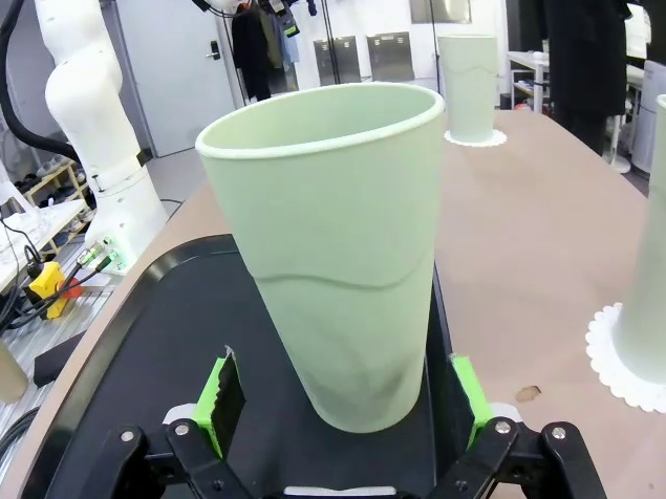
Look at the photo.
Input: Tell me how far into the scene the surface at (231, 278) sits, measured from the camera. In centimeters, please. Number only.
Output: 31
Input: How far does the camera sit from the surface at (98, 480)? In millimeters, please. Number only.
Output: 64
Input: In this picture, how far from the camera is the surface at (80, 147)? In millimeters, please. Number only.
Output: 496
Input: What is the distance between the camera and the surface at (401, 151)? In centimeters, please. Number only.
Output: 10
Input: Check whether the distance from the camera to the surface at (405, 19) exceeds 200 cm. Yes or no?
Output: yes
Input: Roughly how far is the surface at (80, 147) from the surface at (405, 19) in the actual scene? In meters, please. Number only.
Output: 3.44
